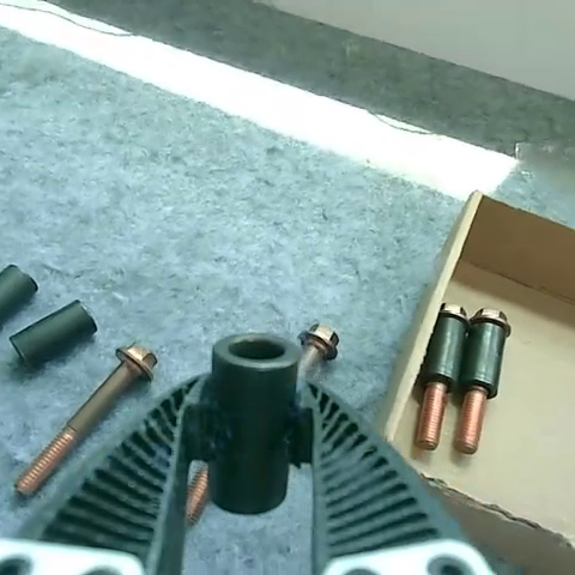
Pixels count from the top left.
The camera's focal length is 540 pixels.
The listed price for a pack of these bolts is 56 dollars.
Before I do anything, I need to know how wide the object at pixel (256, 413) is. -> About 1.7 cm across.
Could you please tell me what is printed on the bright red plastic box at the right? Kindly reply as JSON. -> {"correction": "The box at the right is plain brown cardboard, not bright red plastic, and no printing is visible on it."}
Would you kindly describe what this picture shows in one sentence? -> A gripper with ribbed fingers holds a dark hollow cylinder above a mottled blue-grey surface, with copper-coloured bolts and more dark cylinders lying around and a cardboard box on the right.
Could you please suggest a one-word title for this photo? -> Assembly
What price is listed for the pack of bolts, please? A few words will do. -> 56 dollars
